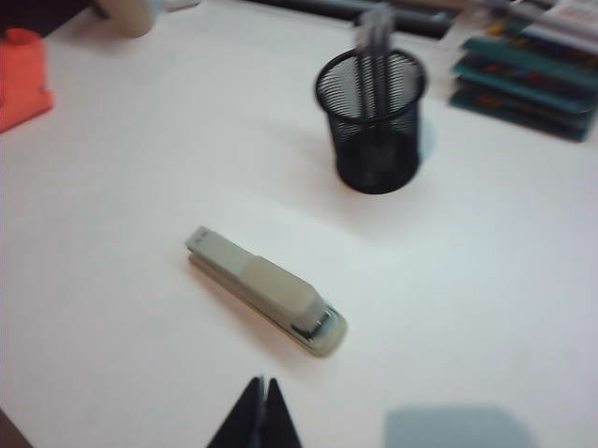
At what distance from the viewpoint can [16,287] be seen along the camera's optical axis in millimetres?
435

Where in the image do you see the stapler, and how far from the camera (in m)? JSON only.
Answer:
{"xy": [266, 291], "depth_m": 0.310}

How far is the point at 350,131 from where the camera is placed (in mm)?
341

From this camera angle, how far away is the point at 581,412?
0.889 ft

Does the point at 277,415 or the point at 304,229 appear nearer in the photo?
the point at 277,415

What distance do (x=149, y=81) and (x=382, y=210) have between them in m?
0.380

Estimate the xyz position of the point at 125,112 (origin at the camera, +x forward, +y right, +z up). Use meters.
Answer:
(0.552, -0.222, 0.143)

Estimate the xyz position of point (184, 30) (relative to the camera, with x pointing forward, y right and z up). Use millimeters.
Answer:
(628, -166, 282)

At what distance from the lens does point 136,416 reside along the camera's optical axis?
0.338 metres

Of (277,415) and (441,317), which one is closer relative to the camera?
(277,415)

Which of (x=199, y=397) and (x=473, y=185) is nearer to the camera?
(x=199, y=397)

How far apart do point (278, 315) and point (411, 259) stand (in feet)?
0.404

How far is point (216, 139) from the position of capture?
0.487m

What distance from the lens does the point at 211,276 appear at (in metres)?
0.388

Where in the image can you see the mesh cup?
[373, 122]

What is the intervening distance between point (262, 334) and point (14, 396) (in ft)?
0.733

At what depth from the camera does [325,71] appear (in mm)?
363

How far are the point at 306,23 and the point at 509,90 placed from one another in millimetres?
291

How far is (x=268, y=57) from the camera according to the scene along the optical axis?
1.799 ft
